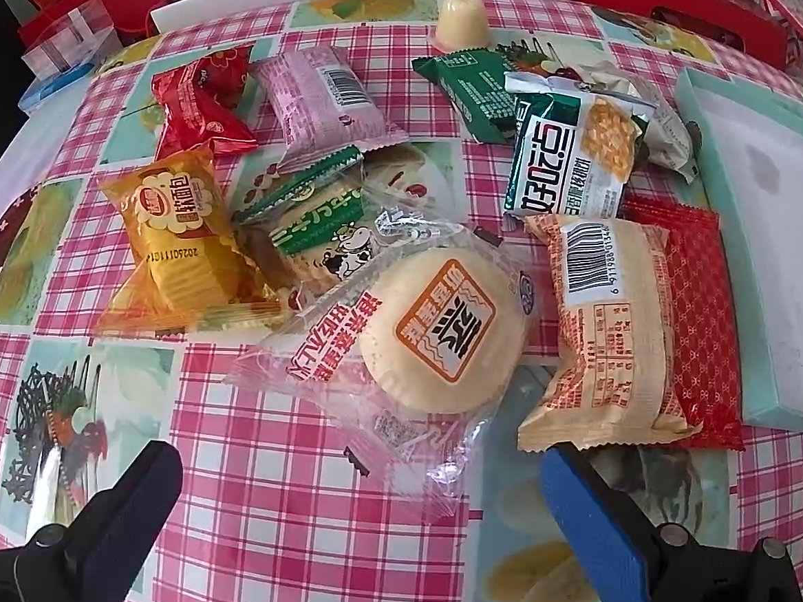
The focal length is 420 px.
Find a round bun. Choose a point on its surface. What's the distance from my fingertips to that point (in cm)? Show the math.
Where the fingertips would meet: pixel (358, 434), depth ≈ 13.1 cm
Round bun: pixel (481, 343), depth ≈ 12.5 cm
Ahead = object depth − fingertip depth = 12.5 − 13.1 = -0.6 cm
Right of the fingertips ≈ 3.8 cm
Down from the fingertips ≈ -2.9 cm
Straight-line distance = √(ahead² + right² + down²) = √((-0.6)² + 3.8² + (-2.9)²) = 4.8 cm
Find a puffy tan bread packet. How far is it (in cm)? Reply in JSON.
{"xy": [610, 393], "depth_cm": 11.3}
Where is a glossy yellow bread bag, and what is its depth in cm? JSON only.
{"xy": [190, 278], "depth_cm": 15.0}
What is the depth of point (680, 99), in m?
0.190
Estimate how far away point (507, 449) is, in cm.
14.5
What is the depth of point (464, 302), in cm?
12.4
